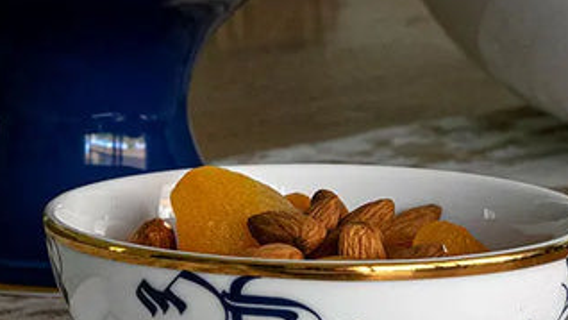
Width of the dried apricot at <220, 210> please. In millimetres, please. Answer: 28
